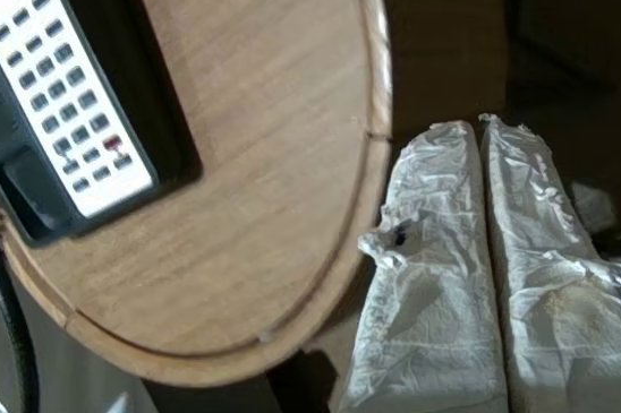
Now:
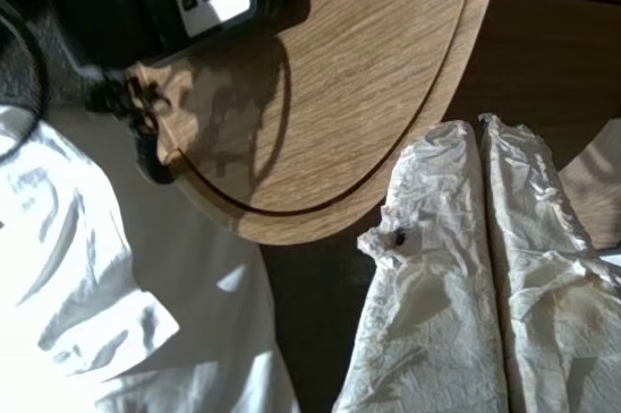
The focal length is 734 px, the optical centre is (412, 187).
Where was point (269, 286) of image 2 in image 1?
[154, 408]
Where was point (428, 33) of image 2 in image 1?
[334, 181]
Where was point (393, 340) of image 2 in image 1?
on the gripper
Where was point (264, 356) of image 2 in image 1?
out of view
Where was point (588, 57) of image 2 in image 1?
hidden
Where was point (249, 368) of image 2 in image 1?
out of view
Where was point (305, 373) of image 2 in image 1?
out of view
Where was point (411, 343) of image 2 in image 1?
on the gripper
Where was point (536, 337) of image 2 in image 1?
on the gripper
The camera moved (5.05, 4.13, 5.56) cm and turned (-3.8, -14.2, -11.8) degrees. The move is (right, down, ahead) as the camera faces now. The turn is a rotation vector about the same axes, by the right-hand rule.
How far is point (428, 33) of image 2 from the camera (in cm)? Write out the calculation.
Same point in image 1: (334, 181)
Lens distortion: small
Without the rotation = (334, 181) rotated by (3.8, 14.2, 11.8) degrees = (524, 135)
Shift in y = 135 − 33 = 102 px
Pixels from centre = 135 − 187 = -52 px
Depth = (focal length × move down − pixels from centre × move ahead) / shift = (734 × 4.13 − (-52) × 5.56) / 102 = (3031.42 − (-289.12)) / 102 = 3320.54 / 102 = 32.6 cm
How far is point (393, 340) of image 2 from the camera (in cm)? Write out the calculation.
Same point in image 1: it moves with the camera, so can't triangulate
Estimated depth ≈ 8.4 cm
